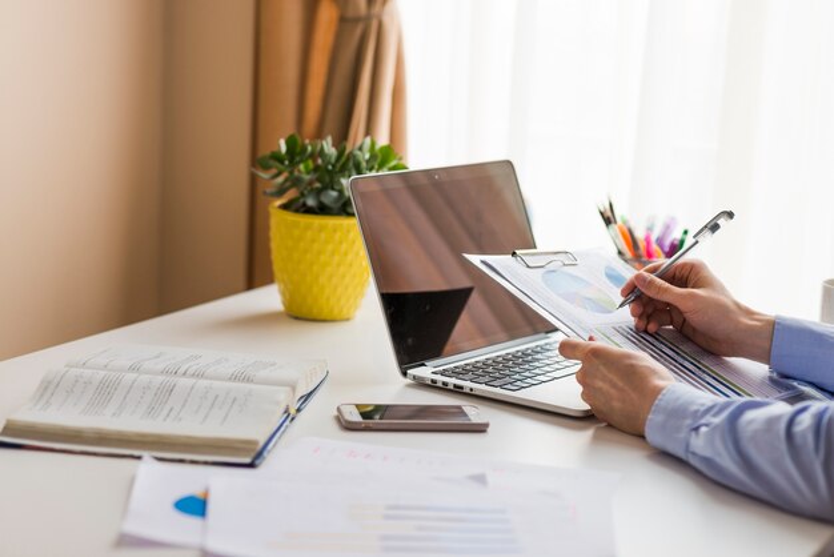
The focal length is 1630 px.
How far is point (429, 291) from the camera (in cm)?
161.3
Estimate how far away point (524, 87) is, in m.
2.212
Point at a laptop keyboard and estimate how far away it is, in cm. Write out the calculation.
Pixel: (514, 368)
Endpoints: (433, 373), (576, 363)
Span in the image = √((576 - 433)² + (373 - 363)²) = 143 px
Real span ≈ 13.8 cm
Distance from the camera = focal length · real span / span in the image = 1630 · 13.8 / 143 = 157.3 cm
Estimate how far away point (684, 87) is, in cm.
211.3
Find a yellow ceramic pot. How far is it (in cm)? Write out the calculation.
Pixel: (317, 264)
Endpoints: (276, 203), (347, 319)
Span in the image = √((347 - 276)² + (319 - 203)²) = 136 px
Real span ≈ 14.7 cm
Distance from the camera = focal length · real span / span in the image = 1630 · 14.7 / 136 = 176.2 cm
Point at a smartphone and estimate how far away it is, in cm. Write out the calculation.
Pixel: (412, 417)
Endpoints: (336, 412), (488, 421)
Span in the image = √((488 - 336)² + (421 - 412)²) = 152 px
Real span ≈ 13.3 cm
Distance from the camera = focal length · real span / span in the image = 1630 · 13.3 / 152 = 142.6 cm
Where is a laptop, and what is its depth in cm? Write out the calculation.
Pixel: (453, 289)
Endpoints: (397, 172), (533, 407)
Span in the image = √((533 - 397)² + (407 - 172)²) = 272 px
Real span ≈ 27.1 cm
Distance from the camera = focal length · real span / span in the image = 1630 · 27.1 / 272 = 162.4 cm
